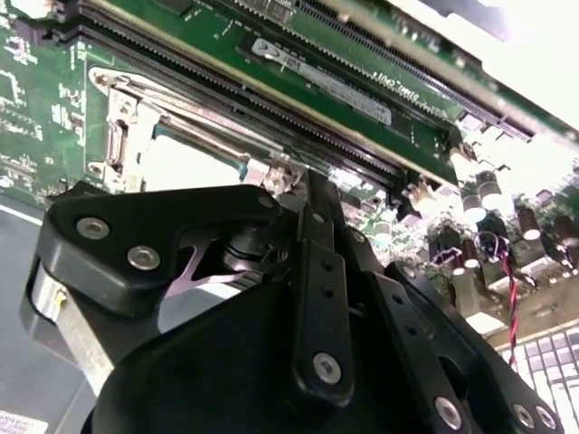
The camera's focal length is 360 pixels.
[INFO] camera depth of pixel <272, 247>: 11 cm.
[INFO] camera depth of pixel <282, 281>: 9 cm.
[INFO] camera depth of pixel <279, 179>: 16 cm.
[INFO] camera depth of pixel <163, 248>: 8 cm.
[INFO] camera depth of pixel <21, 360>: 18 cm.
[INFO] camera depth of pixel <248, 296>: 8 cm.
